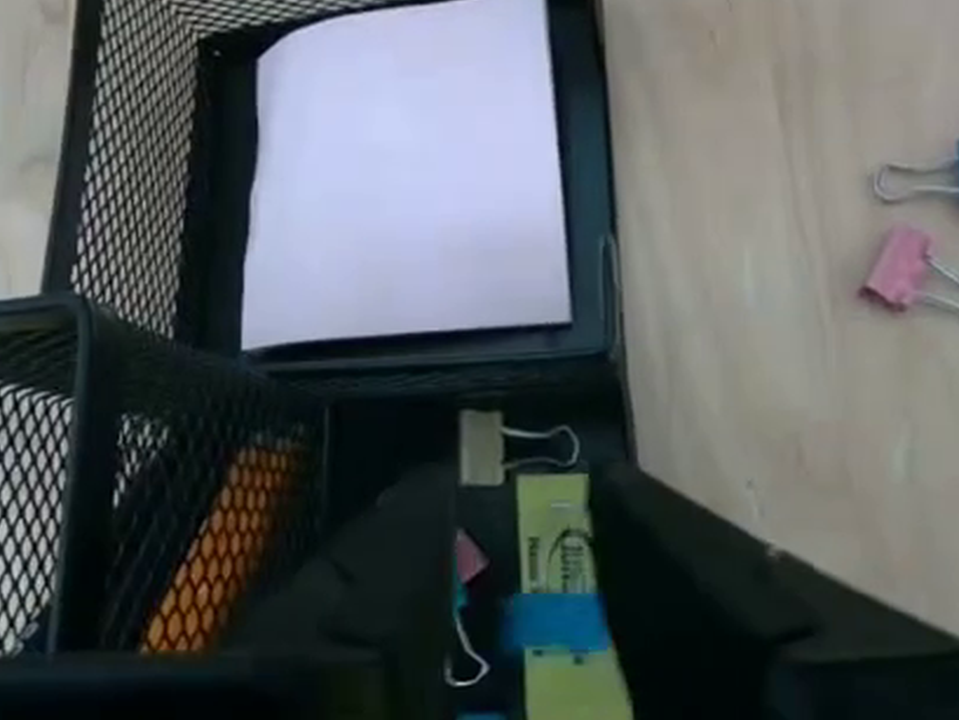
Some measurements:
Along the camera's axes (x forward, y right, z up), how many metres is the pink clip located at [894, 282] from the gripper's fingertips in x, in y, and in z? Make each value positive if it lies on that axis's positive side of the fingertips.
(0.042, 0.080, 0.032)

